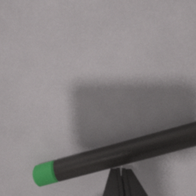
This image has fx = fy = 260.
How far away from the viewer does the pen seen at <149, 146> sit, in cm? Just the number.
10
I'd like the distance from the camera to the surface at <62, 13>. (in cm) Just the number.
9
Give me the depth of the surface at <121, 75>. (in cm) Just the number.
10
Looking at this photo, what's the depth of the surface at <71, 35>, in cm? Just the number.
10
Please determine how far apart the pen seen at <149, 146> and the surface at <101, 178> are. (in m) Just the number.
0.03
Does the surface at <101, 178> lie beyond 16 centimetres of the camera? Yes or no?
No
